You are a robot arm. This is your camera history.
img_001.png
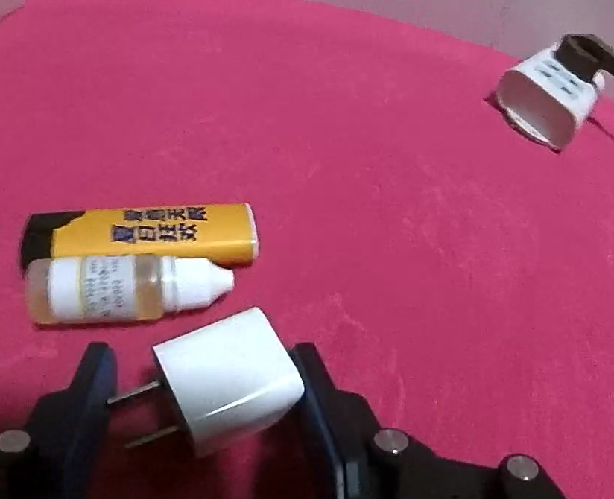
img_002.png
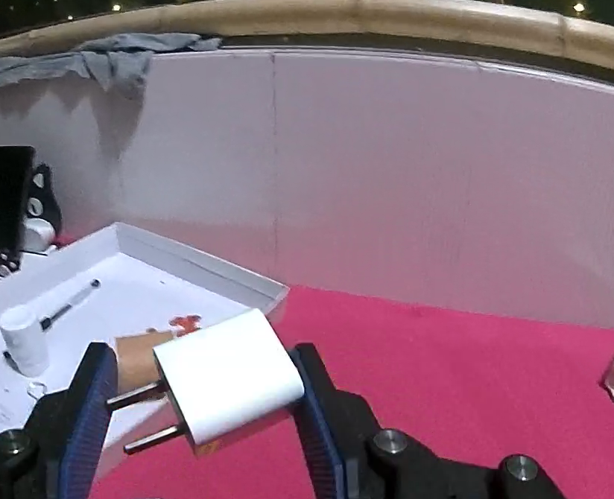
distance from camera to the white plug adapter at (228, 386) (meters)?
~0.097 metres
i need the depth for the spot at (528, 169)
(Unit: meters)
~0.399 metres
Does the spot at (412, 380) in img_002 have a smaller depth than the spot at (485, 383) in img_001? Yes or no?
no
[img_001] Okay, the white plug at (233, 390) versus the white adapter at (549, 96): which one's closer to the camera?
the white plug
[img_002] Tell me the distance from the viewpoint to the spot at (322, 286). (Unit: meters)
~0.504 metres
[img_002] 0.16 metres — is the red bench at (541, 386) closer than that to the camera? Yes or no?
no
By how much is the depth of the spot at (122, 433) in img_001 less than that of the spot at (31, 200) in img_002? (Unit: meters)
0.390 metres
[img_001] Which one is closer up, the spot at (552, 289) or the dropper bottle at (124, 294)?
the dropper bottle at (124, 294)
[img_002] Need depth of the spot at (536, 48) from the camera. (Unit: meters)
~0.382 metres
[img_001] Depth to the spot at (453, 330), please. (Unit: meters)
~0.155 metres
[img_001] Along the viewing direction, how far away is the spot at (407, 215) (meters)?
~0.185 metres
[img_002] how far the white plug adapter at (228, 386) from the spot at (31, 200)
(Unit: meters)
~0.529 metres
